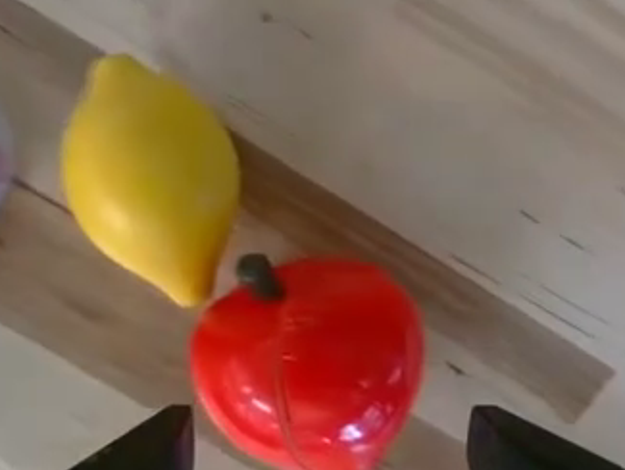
what sideways move puts the gripper in line with the red tomato near (306, 353) in m?
=> left by 0.006 m
From the fingertips, how far forward (along the gripper axis) is the red tomato near (306, 353) in m?
=> approximately 0.039 m
Please say distance from gripper finger tip until the yellow lemon. Report lengths in m.
=> approximately 0.081 m
